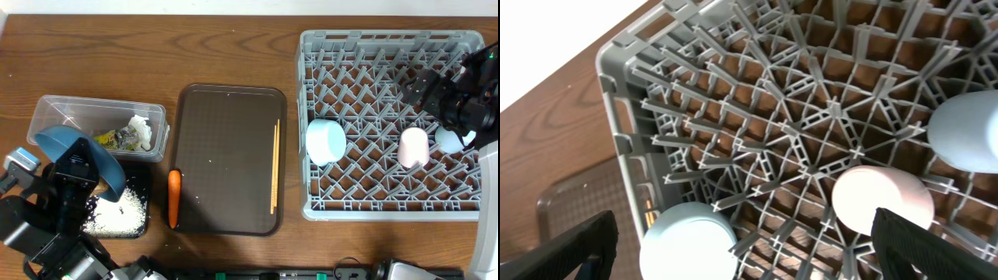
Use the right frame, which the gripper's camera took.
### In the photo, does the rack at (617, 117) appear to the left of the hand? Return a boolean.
True

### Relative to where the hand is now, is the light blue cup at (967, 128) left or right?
Right

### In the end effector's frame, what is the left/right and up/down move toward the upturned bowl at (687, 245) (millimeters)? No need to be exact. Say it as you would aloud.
Left by sixty-six millimetres, then down by one hundred fifty-two millimetres

